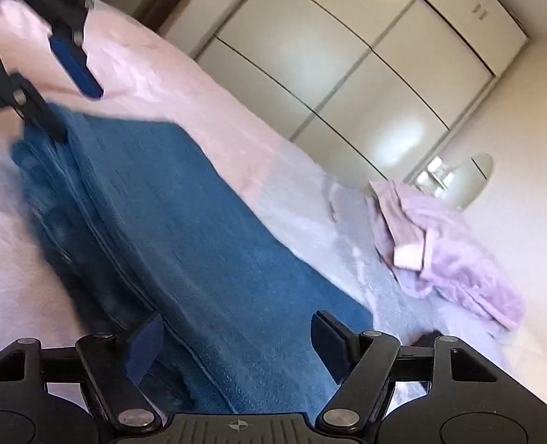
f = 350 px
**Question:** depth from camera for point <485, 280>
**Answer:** 72.5 centimetres

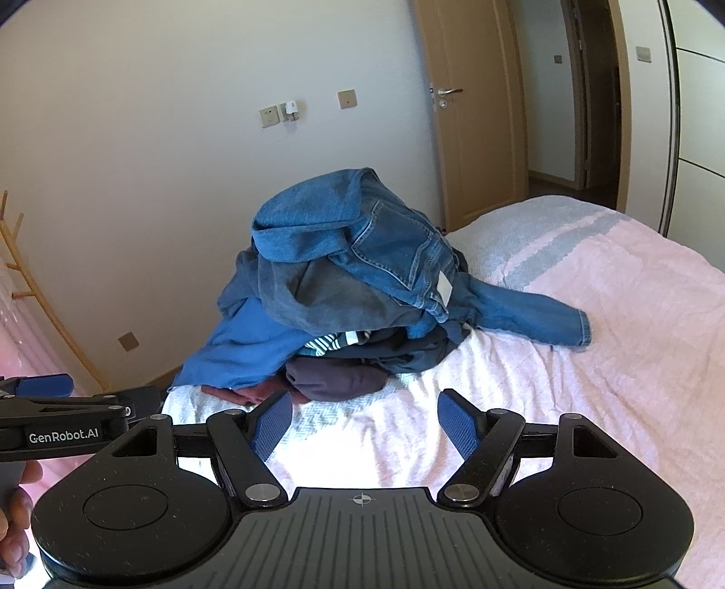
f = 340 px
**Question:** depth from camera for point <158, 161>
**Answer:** 104.6 centimetres

